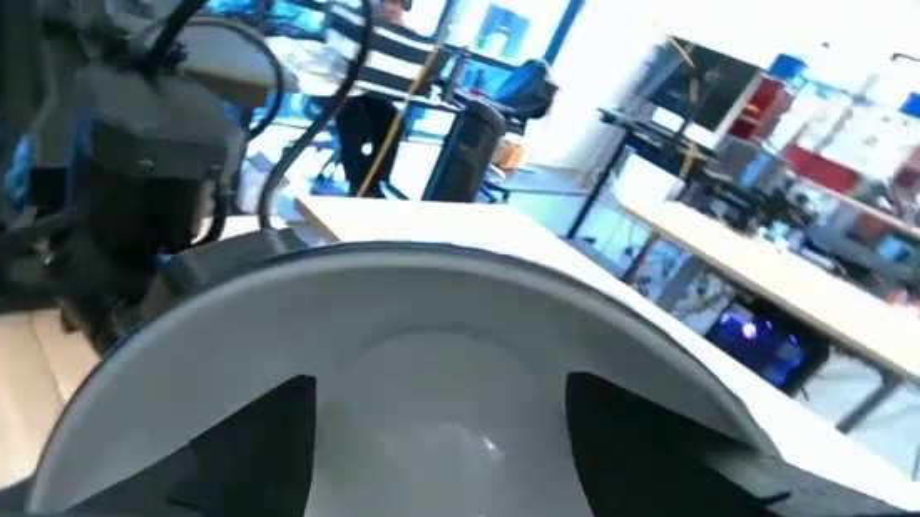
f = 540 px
**Question:** Find the left/right offset of the white bowl @ column 434, row 394 relative to the tips of the gripper. [m]
**Answer:** left by 0.002m

